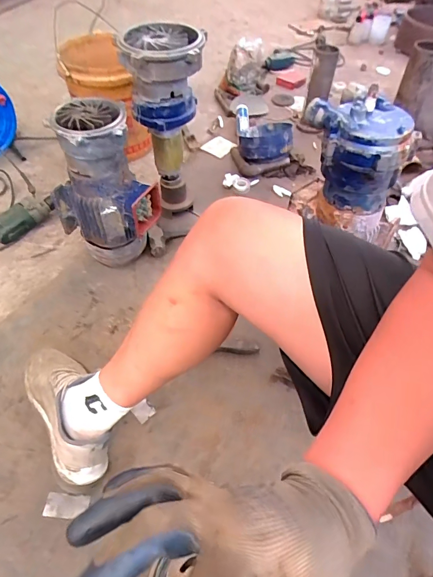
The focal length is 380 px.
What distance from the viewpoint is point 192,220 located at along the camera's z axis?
1274mm

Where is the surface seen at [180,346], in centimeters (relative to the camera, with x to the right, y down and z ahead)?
(-5.5, 9.0, 58.8)

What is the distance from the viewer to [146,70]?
2.969 feet

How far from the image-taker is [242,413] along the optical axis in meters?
0.829

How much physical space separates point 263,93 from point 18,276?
66.52 inches

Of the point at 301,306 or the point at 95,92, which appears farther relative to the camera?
the point at 95,92

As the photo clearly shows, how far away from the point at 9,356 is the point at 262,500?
2.807ft

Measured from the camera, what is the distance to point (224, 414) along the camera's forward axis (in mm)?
829

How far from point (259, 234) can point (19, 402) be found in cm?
68.8

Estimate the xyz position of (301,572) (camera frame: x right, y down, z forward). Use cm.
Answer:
(4.8, 16.0, 21.5)

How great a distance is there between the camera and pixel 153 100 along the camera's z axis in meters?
0.977

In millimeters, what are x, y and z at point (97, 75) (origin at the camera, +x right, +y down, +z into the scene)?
(-404, -720, 1294)

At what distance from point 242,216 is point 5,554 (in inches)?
27.83

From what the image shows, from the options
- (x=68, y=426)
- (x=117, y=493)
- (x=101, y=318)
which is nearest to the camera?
(x=117, y=493)

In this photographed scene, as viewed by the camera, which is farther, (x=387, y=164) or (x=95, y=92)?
(x=95, y=92)

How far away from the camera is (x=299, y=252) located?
0.459m

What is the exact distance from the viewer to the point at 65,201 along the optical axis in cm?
99.4

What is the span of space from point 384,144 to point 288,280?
1.288 ft

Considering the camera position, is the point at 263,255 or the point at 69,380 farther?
the point at 69,380

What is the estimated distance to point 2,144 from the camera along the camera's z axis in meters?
1.446

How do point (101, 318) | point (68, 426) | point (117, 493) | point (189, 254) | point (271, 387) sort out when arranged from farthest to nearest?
point (101, 318) → point (271, 387) → point (68, 426) → point (189, 254) → point (117, 493)

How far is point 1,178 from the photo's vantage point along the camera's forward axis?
1.392 m

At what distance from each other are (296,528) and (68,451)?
1.839 ft
